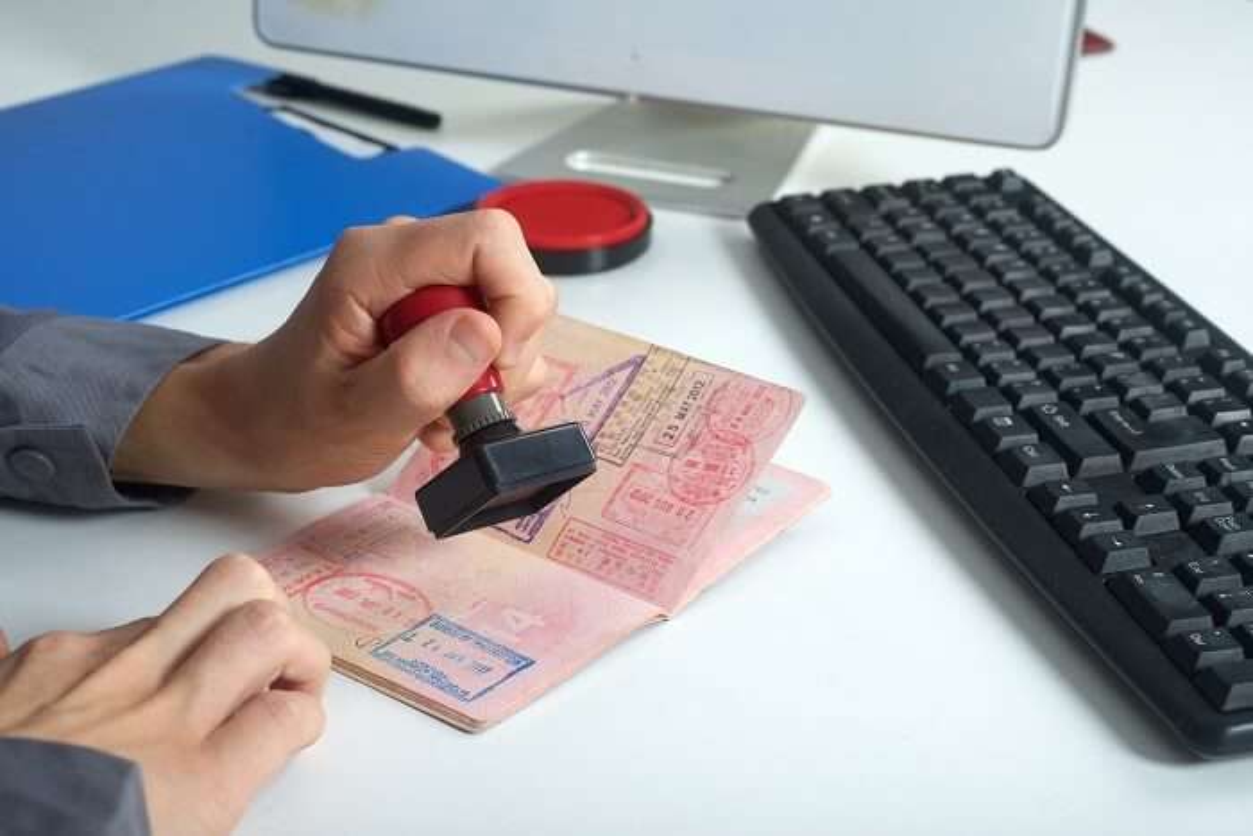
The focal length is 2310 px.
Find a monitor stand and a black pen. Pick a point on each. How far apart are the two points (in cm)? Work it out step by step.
Monitor stand: at (673, 156), depth ~ 123.0 cm
Black pen: at (348, 101), depth ~ 130.2 cm
Difference across the image ~ 18.7 cm
Depth difference = 130.2 - 123.0 = 7.2 cm
Total distance = sqrt(difference across the image**2 + depth difference**2) = sqrt(18.7**2 + 7.2**2) = 20.0 cm
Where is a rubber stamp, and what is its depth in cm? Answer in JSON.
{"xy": [489, 441], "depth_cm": 82.8}
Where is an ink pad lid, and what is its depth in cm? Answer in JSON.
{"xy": [575, 222], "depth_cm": 112.8}
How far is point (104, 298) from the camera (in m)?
1.046
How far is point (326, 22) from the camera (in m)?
1.259
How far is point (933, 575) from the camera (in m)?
0.872
